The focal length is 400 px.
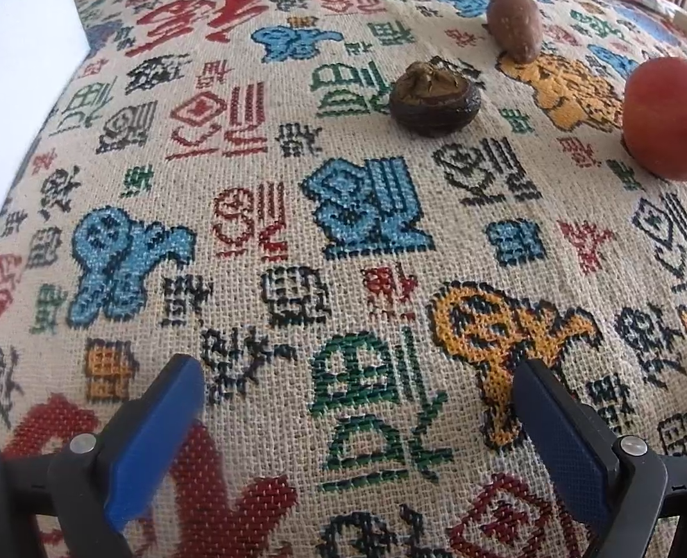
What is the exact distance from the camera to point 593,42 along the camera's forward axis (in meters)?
0.241

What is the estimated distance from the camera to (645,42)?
10.34 inches

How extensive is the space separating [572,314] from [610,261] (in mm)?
35

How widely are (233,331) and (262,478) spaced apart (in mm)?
47

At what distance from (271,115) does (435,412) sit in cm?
15.2

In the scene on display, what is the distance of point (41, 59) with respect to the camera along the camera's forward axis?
175mm

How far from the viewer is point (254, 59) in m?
0.209

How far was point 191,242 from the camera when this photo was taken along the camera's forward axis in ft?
0.463

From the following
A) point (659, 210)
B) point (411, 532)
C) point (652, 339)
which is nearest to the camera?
point (411, 532)

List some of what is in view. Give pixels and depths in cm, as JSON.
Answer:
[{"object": "apple", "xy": [671, 118], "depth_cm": 12.3}, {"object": "brown oblong fruit", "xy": [514, 25], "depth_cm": 19.2}, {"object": "dark wrinkled fruit", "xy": [435, 96], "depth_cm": 15.2}]

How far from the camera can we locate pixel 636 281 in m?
0.129

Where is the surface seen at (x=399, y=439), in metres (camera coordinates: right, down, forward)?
(0.016, 0.046, 0.106)

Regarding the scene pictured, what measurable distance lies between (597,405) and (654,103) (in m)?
0.139

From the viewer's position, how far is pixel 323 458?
0.340ft

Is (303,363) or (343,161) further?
(343,161)

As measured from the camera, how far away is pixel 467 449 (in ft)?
0.338

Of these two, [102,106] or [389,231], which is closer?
[389,231]

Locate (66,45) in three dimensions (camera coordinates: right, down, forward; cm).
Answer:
(-21.0, -16.8, 20.2)
